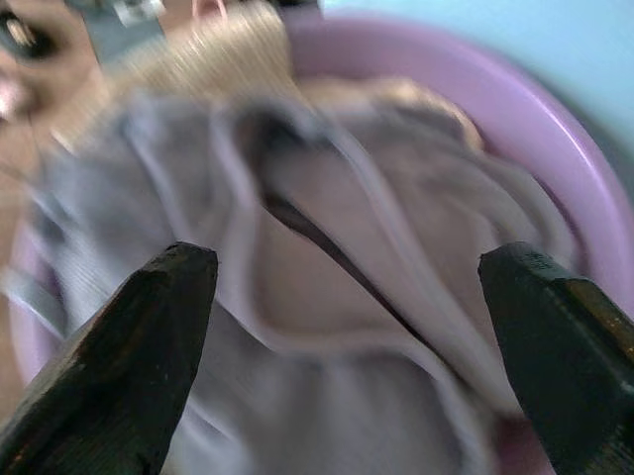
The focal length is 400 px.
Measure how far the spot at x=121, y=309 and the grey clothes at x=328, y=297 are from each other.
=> 9.4 cm
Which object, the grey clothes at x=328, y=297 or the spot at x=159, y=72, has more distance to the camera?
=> the spot at x=159, y=72
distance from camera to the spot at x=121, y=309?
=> 6.6 cm
